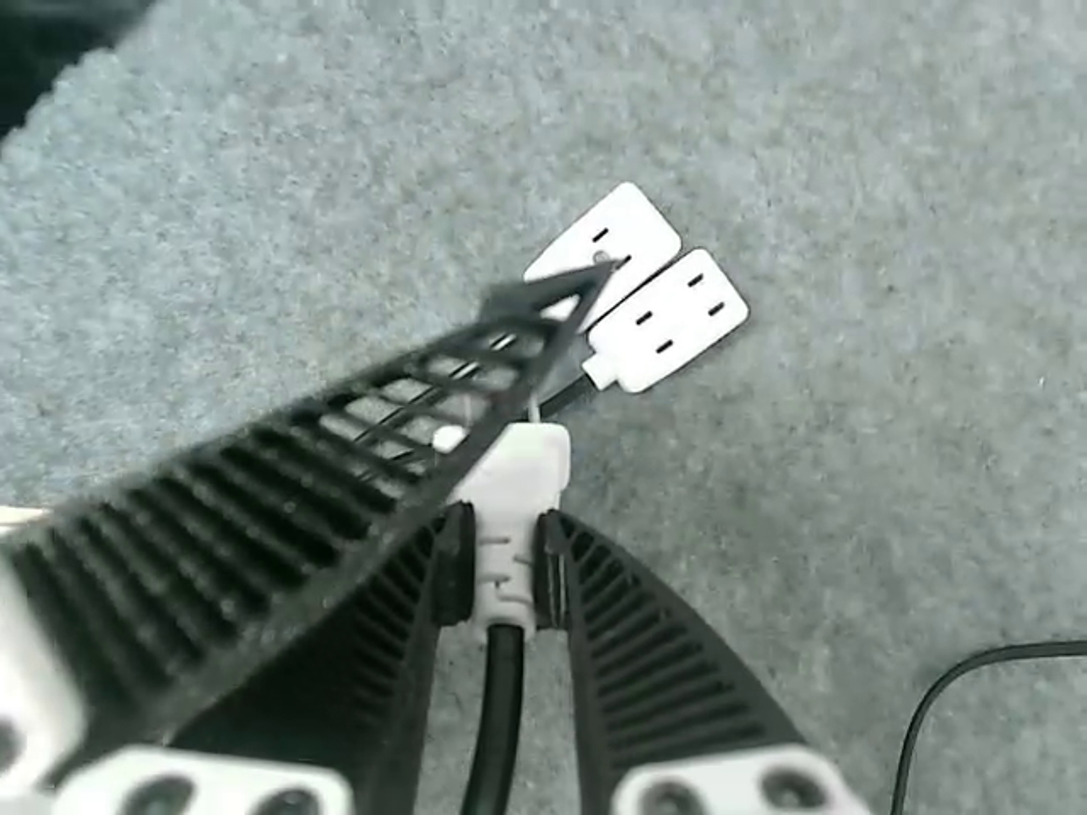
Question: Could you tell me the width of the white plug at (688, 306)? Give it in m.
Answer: 0.029 m.

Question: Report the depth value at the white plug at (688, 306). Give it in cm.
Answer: 25.7 cm.

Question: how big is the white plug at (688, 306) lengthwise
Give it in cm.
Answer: 5.7 cm.

